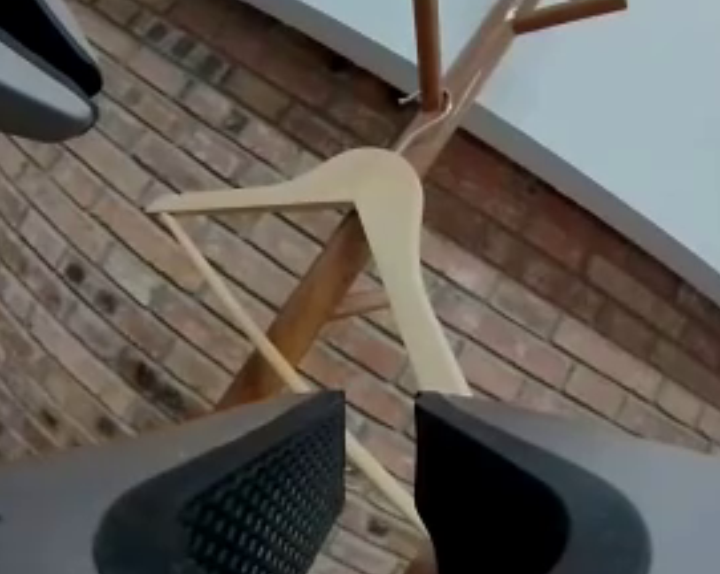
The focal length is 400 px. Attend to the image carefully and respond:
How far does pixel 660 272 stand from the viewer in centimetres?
56.9

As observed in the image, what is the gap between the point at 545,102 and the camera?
426mm

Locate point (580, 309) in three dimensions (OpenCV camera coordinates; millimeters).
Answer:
(337, 46, 577)

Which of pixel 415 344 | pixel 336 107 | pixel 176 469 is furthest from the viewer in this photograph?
pixel 336 107

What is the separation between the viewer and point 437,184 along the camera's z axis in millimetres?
575

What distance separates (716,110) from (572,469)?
64.2 cm

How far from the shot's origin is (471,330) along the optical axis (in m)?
0.58

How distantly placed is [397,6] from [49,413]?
0.84 meters

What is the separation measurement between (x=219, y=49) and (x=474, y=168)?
1.533 feet

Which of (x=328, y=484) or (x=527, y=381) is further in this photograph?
(x=527, y=381)

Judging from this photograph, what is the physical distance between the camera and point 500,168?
57.0 centimetres

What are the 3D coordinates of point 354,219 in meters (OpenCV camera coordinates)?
(-0.004, -0.046, 0.272)

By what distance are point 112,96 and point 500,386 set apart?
785mm

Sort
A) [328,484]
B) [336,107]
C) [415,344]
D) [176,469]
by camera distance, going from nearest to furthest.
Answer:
[176,469] < [328,484] < [415,344] < [336,107]

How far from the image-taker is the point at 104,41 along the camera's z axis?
58.3 centimetres

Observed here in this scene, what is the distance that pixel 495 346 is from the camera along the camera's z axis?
583 millimetres

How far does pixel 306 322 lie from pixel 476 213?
0.39m

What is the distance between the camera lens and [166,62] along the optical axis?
580 millimetres

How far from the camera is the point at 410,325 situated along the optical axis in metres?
0.23

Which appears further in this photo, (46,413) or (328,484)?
(46,413)

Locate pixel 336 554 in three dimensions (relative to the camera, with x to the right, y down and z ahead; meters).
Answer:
(-0.042, 0.419, 0.604)

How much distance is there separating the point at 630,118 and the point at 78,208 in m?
0.84
